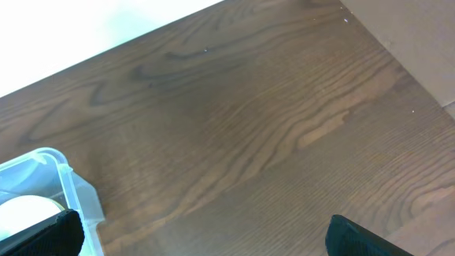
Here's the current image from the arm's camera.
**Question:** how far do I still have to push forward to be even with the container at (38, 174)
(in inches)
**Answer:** 8.1 inches

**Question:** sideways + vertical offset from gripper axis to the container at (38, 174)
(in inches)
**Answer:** 8.3 inches to the left; 4.1 inches down

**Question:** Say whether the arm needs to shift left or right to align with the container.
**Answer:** Left

